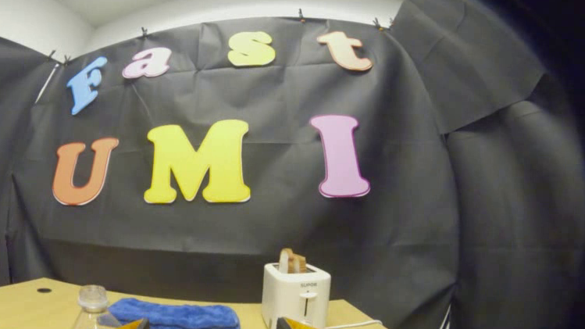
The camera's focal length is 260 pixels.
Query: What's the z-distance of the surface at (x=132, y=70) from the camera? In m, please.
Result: 0.980 m
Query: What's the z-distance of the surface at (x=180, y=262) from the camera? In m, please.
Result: 0.631 m
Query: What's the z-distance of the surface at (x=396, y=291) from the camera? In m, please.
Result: 0.666 m
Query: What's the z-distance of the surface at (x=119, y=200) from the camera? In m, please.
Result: 0.683 m
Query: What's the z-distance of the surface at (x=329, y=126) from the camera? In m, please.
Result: 0.833 m
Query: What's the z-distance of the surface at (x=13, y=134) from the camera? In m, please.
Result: 0.659 m
